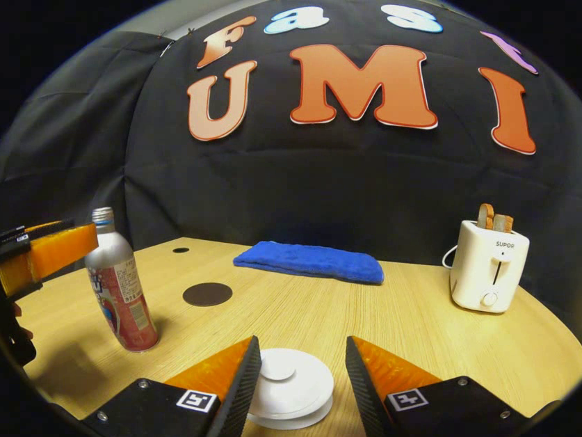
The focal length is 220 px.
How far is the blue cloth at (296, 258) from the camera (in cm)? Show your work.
Real span ≈ 36.1 cm
Opposite edges: (243, 252), (381, 269)
Span in the image = sqrt((381 - 243)^2 + (269 - 252)^2) = 139 px
Distance = focal length * real span / span in the image = 220 * 36.1 / 139 = 57.1 cm
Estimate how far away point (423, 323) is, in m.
0.303
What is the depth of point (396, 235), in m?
0.553
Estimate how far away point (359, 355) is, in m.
0.124
